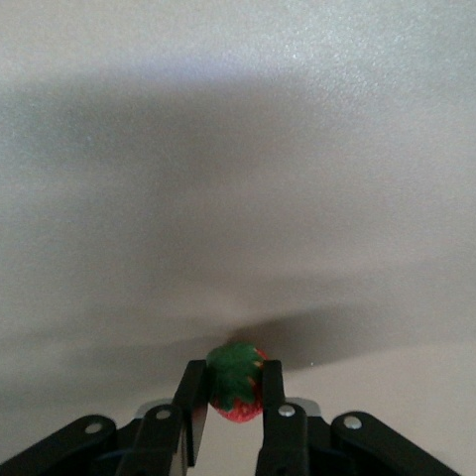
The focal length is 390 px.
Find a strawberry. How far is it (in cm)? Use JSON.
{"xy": [234, 364], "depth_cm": 15.5}
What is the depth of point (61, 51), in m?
0.127
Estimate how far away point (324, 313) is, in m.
0.169
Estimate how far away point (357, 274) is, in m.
0.162
